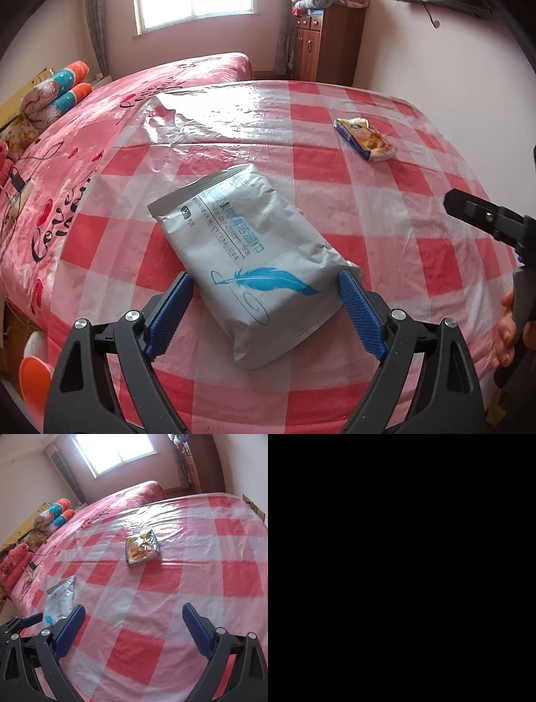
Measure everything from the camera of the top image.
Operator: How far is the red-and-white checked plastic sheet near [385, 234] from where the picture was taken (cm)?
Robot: Close to 15.1 cm.
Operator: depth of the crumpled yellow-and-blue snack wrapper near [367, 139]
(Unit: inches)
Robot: Its depth is about 8.3 in.
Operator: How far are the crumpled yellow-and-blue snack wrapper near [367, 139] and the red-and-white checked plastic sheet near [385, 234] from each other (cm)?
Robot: ~12.5 cm
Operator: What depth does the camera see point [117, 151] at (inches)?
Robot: Approximately 8.4 in.
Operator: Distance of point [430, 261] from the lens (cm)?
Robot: Maybe 13.5 cm.
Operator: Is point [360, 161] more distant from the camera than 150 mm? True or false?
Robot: True
